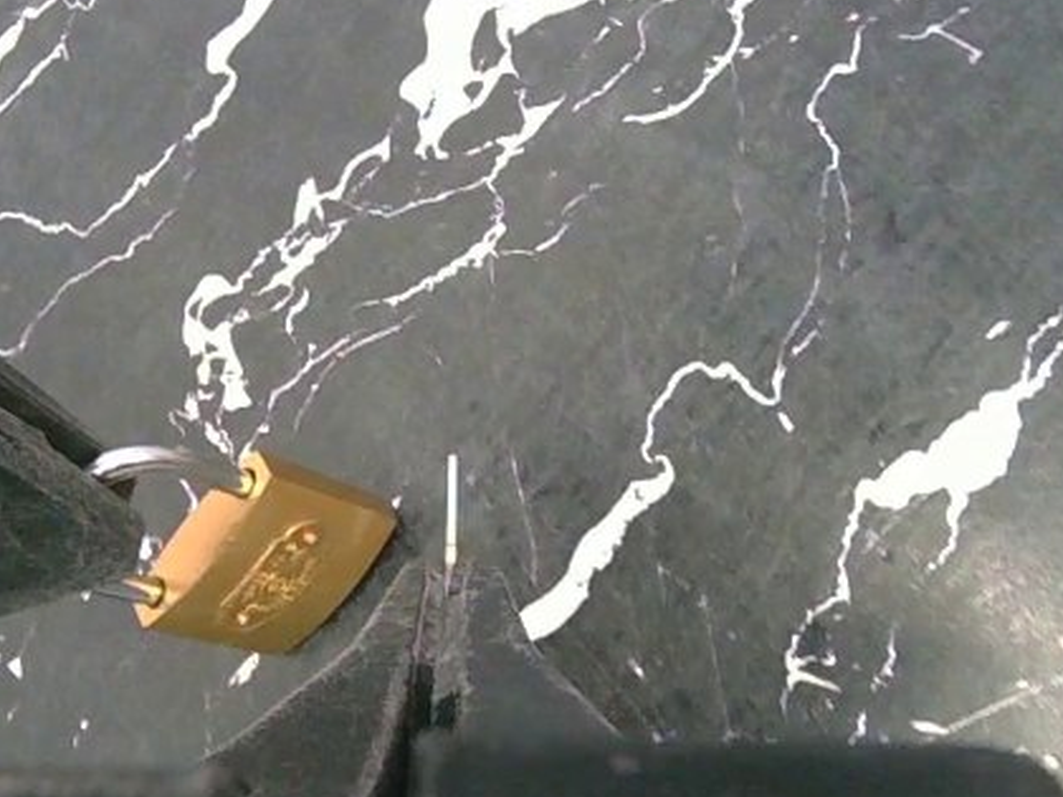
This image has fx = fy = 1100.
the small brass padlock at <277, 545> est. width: 3.7 centimeters.
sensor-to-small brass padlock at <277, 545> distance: 19.0 centimeters.
